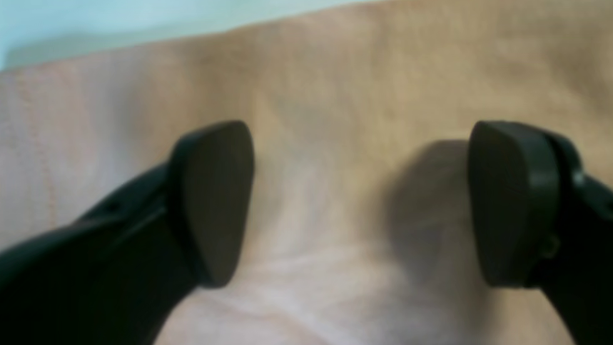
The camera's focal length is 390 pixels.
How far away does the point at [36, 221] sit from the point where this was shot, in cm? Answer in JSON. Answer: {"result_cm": 14.2}
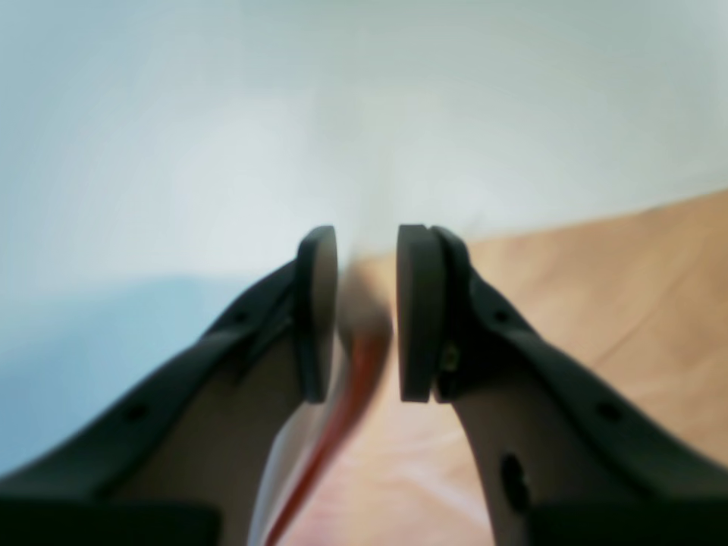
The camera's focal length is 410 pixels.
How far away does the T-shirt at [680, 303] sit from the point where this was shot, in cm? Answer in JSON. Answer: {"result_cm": 18.9}
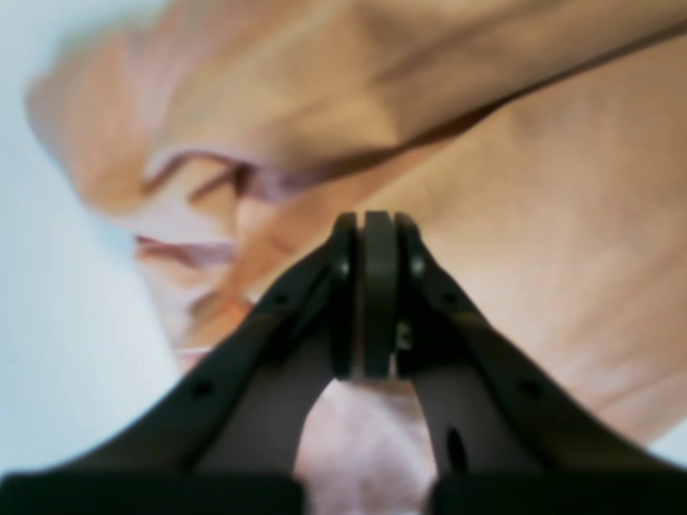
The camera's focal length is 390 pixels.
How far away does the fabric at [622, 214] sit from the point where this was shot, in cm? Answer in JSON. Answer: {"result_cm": 11.2}
